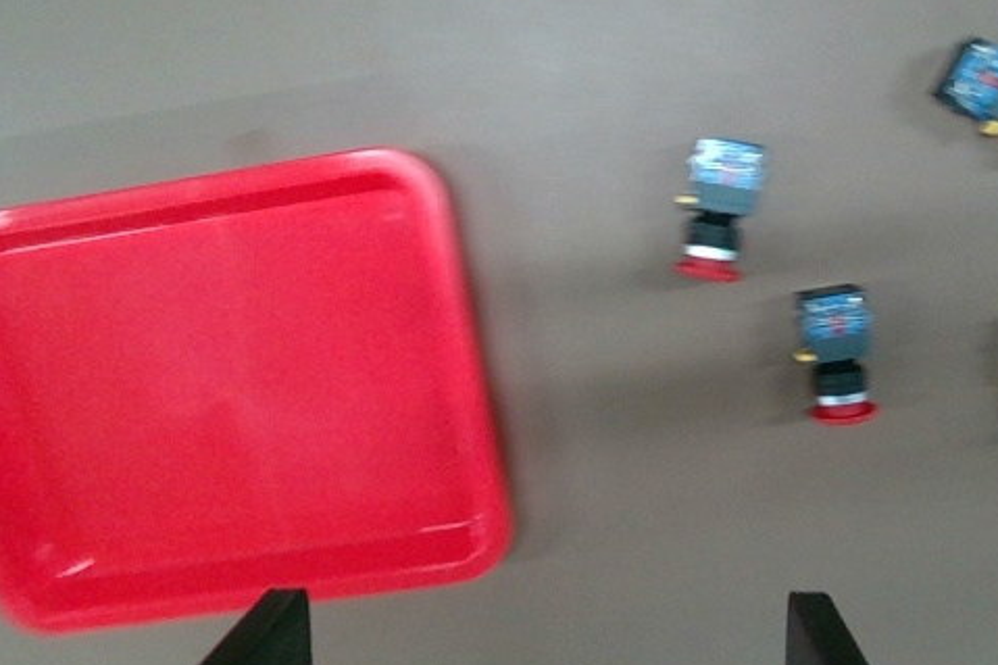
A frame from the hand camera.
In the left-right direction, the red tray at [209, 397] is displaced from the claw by 23.4 centimetres left.
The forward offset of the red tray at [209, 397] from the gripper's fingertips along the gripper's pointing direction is 33.2 centimetres.
